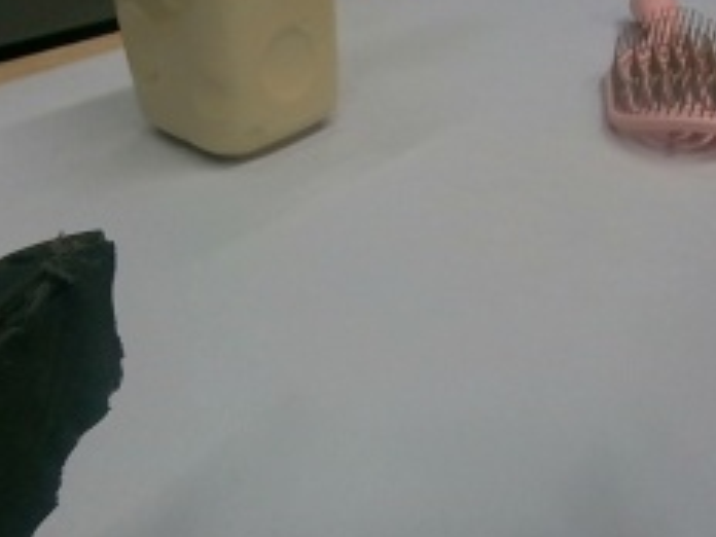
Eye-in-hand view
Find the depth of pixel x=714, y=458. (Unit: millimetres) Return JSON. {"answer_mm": 178}
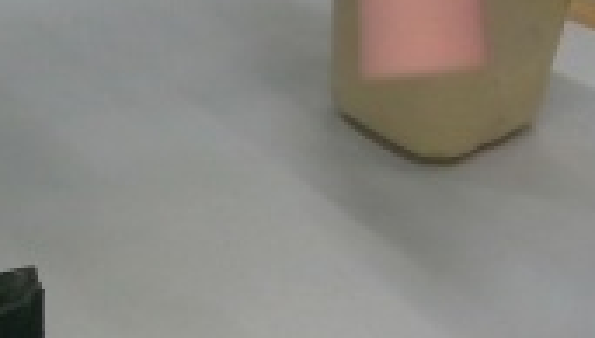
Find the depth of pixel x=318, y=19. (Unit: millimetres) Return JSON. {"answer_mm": 472}
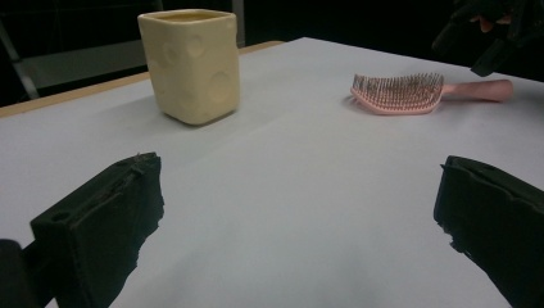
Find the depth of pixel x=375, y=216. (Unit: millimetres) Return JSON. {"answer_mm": 210}
